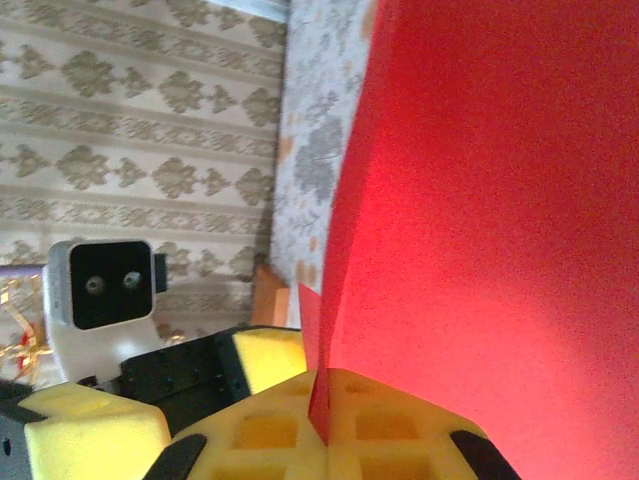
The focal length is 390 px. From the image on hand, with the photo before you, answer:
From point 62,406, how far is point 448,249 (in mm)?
152

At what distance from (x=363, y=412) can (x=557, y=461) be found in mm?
142

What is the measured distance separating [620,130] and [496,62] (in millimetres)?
58

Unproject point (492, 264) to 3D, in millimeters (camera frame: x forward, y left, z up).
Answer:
(167, -73, -11)

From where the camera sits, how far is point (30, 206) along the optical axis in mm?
581

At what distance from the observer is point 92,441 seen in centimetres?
10.8

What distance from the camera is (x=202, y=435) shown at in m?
0.06

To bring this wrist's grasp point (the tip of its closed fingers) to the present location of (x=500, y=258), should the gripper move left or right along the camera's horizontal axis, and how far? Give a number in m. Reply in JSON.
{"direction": "right", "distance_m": 0.075}

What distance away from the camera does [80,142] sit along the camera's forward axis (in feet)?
1.96

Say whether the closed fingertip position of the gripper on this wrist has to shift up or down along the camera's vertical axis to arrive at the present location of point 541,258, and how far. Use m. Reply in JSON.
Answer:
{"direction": "up", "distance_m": 0.028}

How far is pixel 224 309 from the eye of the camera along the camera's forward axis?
70.9 centimetres

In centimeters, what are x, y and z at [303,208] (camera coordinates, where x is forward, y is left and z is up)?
(52.6, 2.6, 4.2)

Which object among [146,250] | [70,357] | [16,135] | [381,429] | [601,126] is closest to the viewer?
[381,429]

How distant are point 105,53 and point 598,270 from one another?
27.42 inches

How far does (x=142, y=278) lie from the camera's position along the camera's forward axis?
0.20 metres

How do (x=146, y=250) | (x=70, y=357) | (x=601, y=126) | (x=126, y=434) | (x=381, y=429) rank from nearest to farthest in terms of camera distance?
(x=381, y=429), (x=126, y=434), (x=601, y=126), (x=70, y=357), (x=146, y=250)

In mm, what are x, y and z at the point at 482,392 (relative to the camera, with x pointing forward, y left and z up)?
(165, -68, -65)

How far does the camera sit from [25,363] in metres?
0.53

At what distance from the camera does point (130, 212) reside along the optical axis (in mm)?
634

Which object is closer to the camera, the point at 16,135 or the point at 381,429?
the point at 381,429

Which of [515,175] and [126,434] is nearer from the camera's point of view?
[126,434]

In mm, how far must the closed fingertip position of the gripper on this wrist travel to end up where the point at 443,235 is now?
96

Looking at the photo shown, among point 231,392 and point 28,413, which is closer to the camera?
point 28,413

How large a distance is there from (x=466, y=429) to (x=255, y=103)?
702 millimetres

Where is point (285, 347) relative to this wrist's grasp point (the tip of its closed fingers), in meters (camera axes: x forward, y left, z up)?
(0.100, 0.020, -0.018)

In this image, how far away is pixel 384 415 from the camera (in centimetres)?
7.1

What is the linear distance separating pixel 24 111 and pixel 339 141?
484 millimetres
